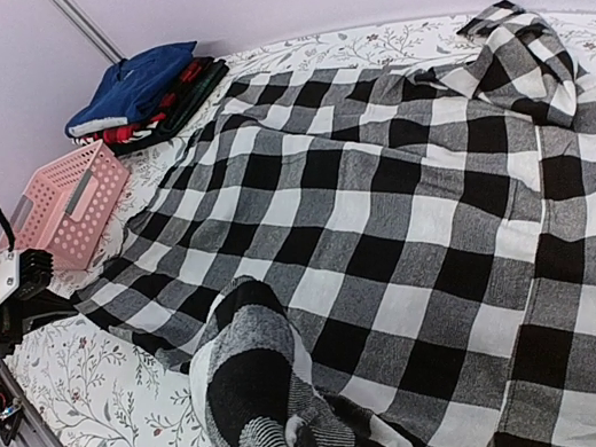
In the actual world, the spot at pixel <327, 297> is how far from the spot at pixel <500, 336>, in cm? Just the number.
14.6
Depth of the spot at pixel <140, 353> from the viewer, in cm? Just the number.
39.6
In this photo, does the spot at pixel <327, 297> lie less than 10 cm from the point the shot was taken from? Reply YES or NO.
NO
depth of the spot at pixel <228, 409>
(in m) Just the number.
0.097
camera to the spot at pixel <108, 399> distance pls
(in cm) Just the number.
38.2
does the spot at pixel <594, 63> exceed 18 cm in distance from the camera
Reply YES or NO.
YES
